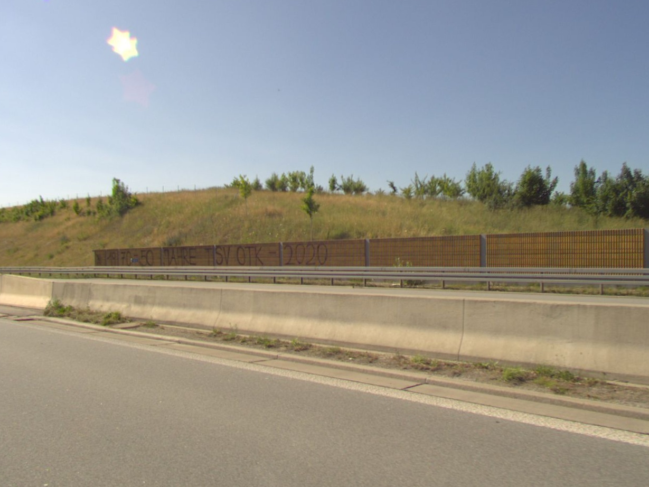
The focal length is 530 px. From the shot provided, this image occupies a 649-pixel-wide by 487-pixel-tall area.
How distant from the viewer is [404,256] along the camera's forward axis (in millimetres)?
25101

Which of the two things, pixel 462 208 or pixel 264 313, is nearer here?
pixel 264 313

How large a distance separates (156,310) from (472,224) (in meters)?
26.1

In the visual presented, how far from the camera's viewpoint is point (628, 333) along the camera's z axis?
5.98 m

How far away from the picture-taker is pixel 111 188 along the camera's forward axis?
67554 millimetres

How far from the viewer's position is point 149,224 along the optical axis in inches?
2236

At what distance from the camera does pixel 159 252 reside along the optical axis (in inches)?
1492

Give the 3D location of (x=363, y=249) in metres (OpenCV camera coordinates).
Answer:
(1.96, 0.26, 26.60)

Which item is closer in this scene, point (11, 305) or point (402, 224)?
point (11, 305)

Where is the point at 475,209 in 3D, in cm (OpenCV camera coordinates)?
(1223, -265, 4324)

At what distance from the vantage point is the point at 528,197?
144 ft

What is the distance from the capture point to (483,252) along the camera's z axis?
897 inches

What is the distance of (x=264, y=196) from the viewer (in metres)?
58.6

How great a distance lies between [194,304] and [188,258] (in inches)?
1017

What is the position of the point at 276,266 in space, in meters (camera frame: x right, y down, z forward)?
(-2.80, 1.29, 30.45)

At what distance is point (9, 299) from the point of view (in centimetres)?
1668

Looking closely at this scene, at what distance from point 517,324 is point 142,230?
175ft

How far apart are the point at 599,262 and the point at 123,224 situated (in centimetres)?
5336

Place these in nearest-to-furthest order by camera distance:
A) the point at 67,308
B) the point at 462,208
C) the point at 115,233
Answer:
the point at 67,308 → the point at 462,208 → the point at 115,233

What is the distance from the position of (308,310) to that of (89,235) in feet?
198

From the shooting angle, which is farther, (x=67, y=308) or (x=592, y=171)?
(x=592, y=171)

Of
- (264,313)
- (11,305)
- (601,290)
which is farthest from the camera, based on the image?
(601,290)

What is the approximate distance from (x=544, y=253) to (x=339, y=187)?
38332mm
